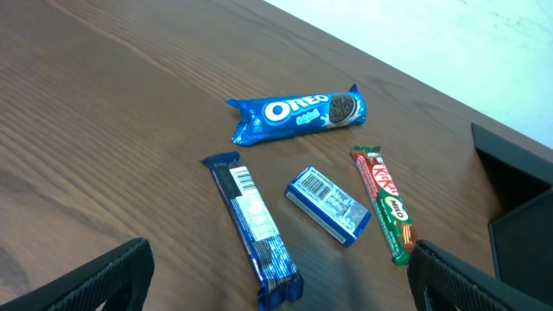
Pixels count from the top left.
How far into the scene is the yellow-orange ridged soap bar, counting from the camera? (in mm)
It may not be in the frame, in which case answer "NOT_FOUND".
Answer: NOT_FOUND
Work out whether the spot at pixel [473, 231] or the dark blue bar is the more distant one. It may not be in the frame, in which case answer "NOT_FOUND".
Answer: I'd go with the spot at pixel [473, 231].
